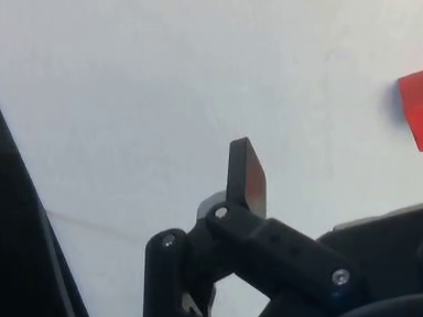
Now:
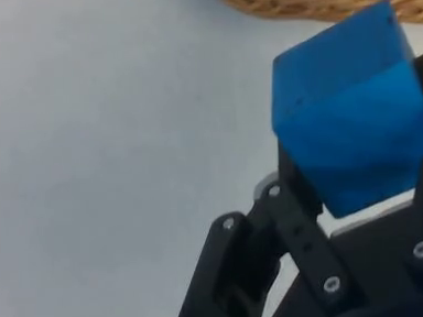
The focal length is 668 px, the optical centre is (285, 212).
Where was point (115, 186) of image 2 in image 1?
out of view
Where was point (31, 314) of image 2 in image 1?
[73, 108]
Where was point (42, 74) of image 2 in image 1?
out of view
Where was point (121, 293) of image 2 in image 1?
[152, 88]
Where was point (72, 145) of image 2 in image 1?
out of view
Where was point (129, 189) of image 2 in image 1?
out of view
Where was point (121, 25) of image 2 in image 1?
out of view
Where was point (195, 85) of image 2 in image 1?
out of view
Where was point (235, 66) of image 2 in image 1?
out of view
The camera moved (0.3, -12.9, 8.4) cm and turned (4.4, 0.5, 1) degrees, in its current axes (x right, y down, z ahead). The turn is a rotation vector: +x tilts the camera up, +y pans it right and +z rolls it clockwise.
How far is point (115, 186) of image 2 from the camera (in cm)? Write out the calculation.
Match in image 1: out of view, so can't triangulate
Depth: about 46.9 cm
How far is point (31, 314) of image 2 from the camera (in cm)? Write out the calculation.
Match in image 1: (73, 108)
Lens distortion: small
Corrected for the turn = (73, 108) rotated by (-4.4, -0.5, -1) degrees = (67, 164)
Parallax in y = 164 - 314 = -150 px
Pixels from centre = 164 - 212 = -48 px
Depth = (focal length * move down - pixels from centre * move ahead) / parallax = (668 * (-12.9) - (-48) * 8.4) / (-150) = (-8617.2 - (-403.2)) / (-150) = -8214 / (-150) = 54.8 cm
